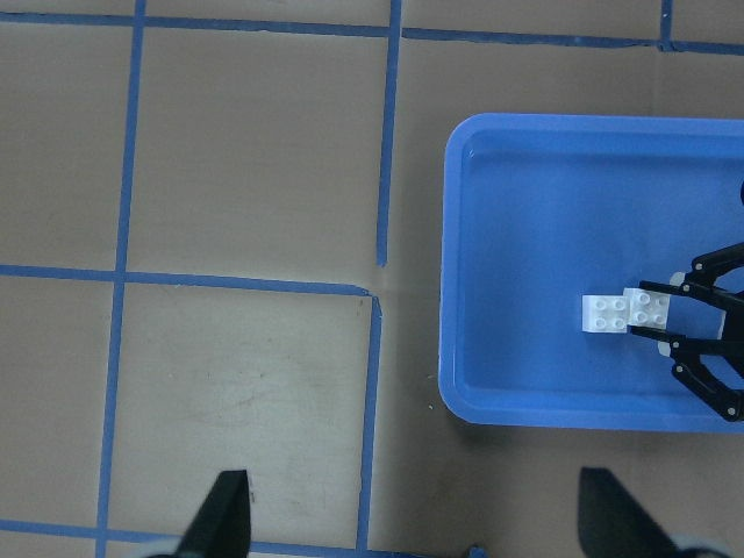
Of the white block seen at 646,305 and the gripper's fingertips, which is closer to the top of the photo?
The white block seen at 646,305.
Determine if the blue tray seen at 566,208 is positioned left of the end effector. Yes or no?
No.
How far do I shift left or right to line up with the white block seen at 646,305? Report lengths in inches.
8.6 in to the right.
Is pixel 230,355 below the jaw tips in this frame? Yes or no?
No.
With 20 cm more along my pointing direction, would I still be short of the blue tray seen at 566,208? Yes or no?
Yes.
